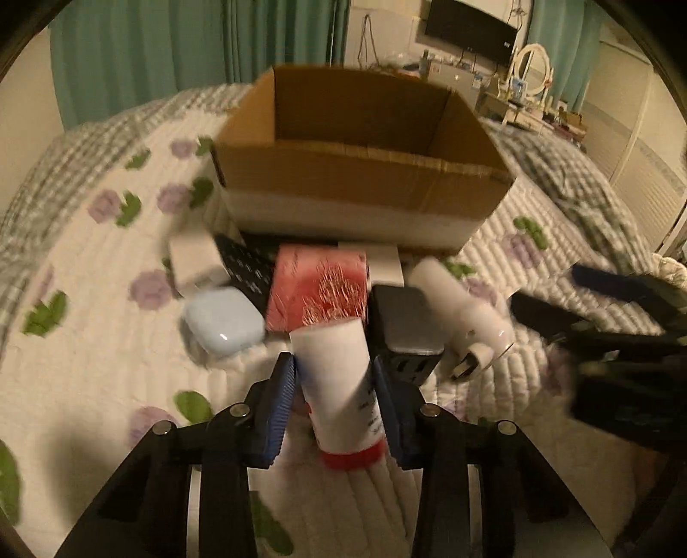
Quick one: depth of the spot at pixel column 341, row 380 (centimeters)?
The spot at pixel column 341, row 380 sits about 11.1 cm away.

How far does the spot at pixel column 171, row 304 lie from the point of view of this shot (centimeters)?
I'd estimate 17.0 cm.

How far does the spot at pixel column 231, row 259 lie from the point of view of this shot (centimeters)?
The camera is 20.3 cm from the spot at pixel column 231, row 259.

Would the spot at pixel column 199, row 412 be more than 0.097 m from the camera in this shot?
Yes

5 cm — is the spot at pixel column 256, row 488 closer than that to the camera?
No

